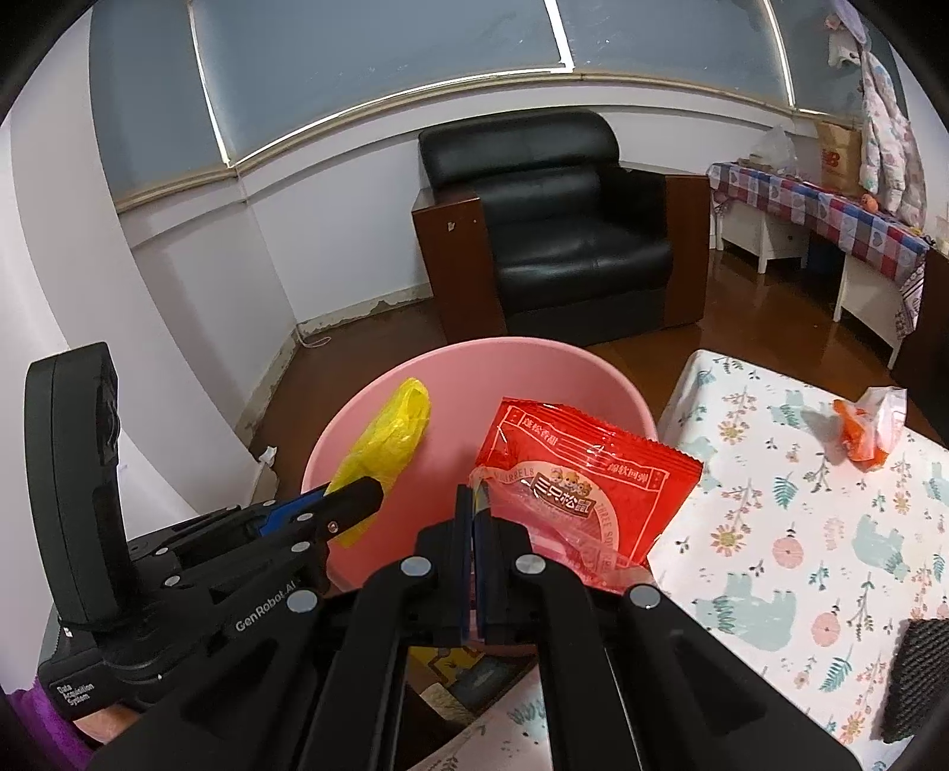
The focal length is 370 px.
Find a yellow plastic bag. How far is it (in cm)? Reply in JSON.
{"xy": [386, 445], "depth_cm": 18.1}
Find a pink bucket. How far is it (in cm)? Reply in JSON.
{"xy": [534, 368], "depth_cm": 28.8}
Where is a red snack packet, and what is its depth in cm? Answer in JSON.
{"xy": [582, 481], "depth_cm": 14.0}
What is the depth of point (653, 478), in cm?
13.5
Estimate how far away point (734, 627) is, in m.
0.123
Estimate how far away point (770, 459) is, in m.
0.184
